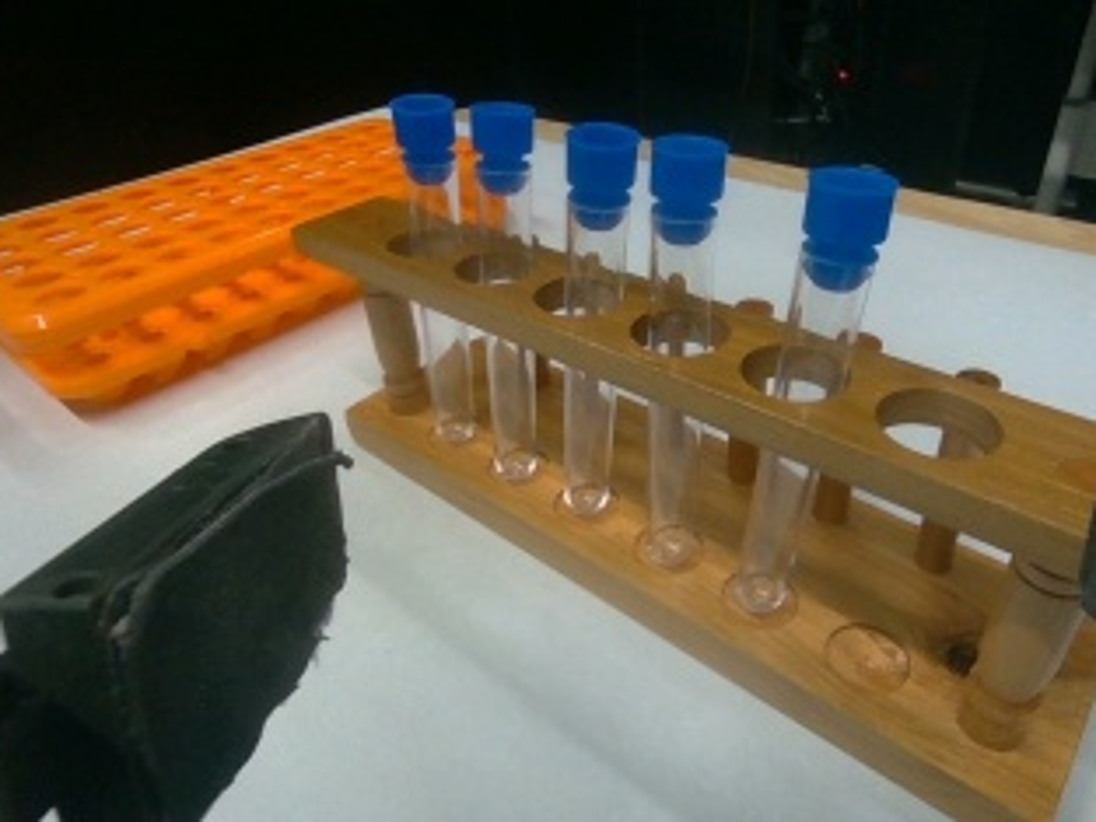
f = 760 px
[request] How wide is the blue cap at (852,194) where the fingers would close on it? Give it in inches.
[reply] It measures about 0.6 inches.
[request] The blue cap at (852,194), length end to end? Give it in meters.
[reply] 0.021 meters or so.
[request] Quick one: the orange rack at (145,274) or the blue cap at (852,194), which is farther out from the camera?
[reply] The orange rack is more distant.
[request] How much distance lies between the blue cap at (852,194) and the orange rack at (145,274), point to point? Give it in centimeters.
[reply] 28.7 centimeters
